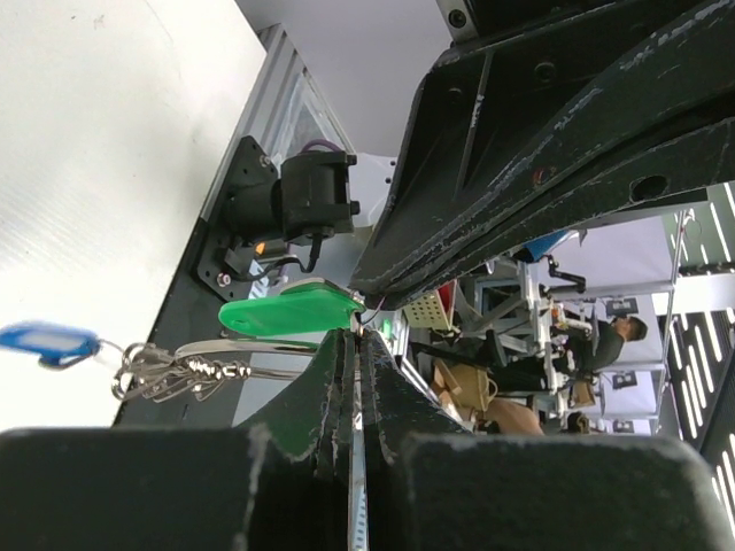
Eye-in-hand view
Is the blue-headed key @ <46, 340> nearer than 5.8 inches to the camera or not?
No

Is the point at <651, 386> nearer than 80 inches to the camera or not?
No

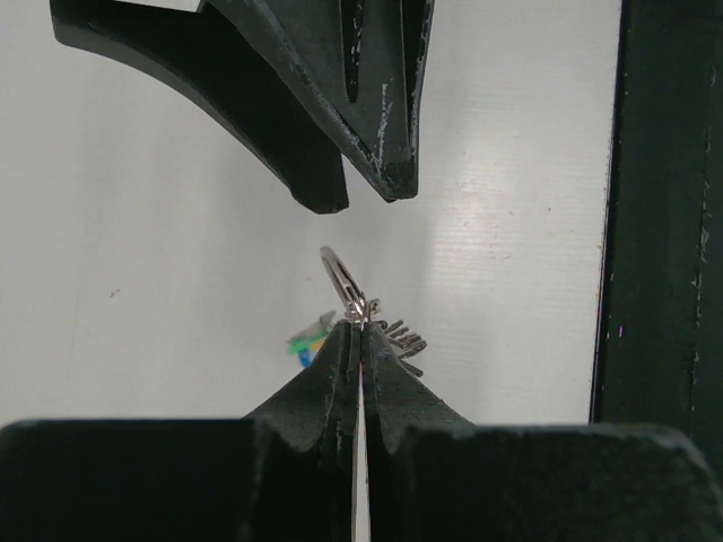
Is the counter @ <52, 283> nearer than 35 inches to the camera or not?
Yes

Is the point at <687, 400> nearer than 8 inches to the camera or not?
No

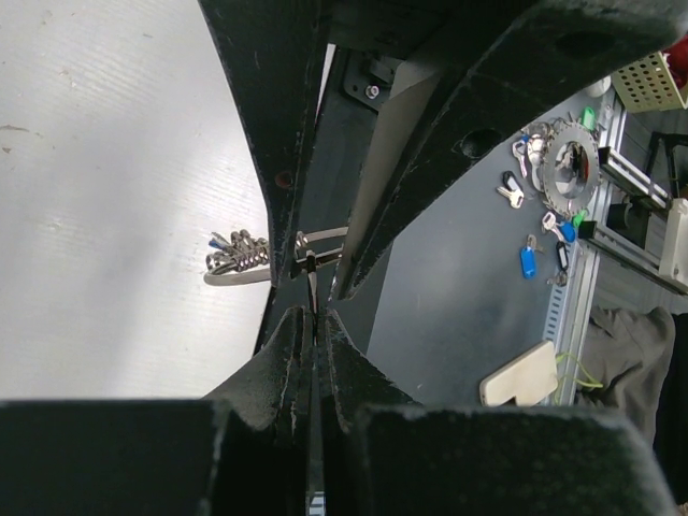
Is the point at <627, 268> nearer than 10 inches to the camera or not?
No

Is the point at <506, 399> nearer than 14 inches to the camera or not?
No

